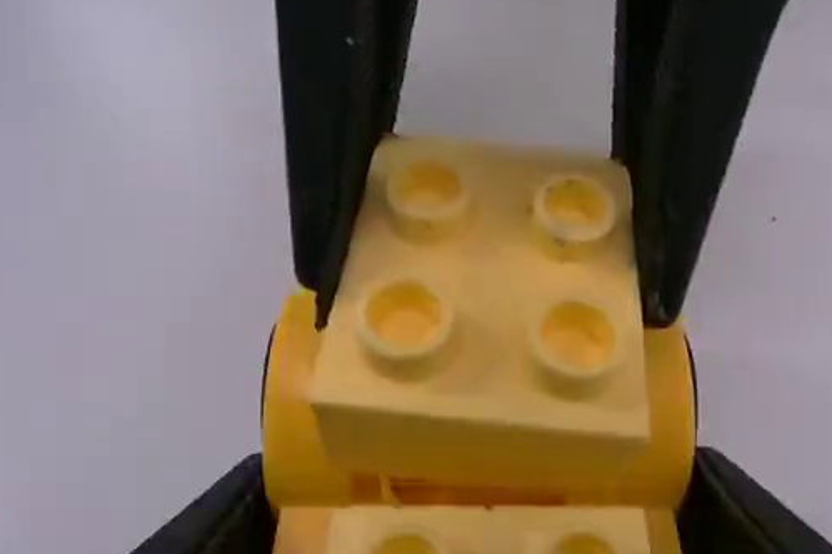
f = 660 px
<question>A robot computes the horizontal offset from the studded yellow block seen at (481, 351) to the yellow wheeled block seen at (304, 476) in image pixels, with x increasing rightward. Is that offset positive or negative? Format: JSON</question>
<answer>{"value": "negative"}</answer>
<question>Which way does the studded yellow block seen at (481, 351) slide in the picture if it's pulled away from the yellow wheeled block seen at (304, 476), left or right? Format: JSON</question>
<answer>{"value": "right"}</answer>
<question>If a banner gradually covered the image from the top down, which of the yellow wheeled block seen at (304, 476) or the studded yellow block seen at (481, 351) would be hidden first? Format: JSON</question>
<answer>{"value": "the studded yellow block"}</answer>
